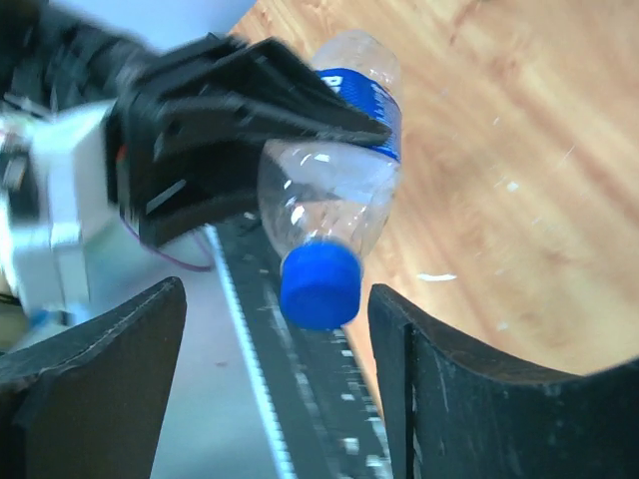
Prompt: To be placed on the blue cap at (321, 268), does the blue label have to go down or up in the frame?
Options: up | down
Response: down

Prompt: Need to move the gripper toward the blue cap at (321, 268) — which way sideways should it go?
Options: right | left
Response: right

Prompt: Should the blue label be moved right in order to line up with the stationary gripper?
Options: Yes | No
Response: No

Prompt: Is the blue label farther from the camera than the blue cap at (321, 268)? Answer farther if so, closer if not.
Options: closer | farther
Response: farther

